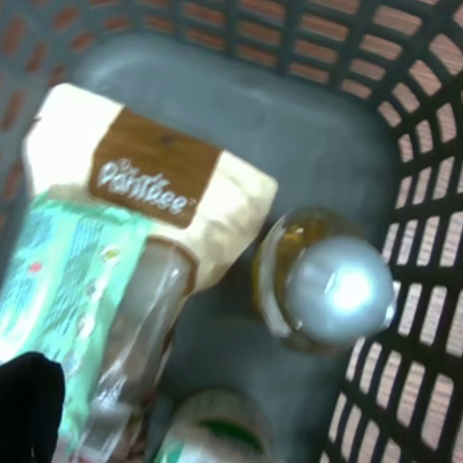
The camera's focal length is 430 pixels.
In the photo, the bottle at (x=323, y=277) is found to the right of the gripper.
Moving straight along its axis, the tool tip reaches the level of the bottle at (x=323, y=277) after 3 centimeters.
